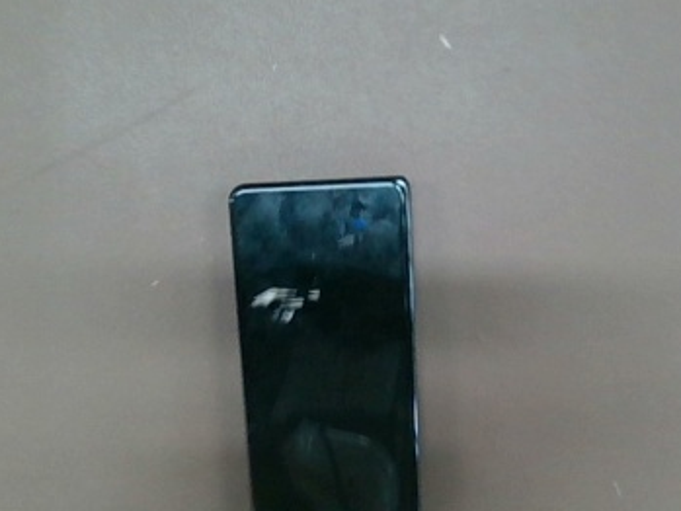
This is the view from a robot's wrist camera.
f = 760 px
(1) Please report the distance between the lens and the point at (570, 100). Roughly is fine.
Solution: 30 centimetres
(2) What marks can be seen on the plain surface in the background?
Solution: It has a few small pale flecks and a faint dark line toward the upper left.
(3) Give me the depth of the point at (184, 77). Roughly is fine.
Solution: 30 centimetres
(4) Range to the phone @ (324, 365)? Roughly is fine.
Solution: 30 centimetres
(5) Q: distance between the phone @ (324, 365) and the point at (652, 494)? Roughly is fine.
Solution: 15 centimetres
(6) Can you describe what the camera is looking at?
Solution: A dark, glossy rectangular object that looks like a phone lies on a plain greyish-brown surface. It runs off the bottom edge of the view, and its shiny face shows some reflections. Apart from a few small pale marks on the surface, nothing else is around it.
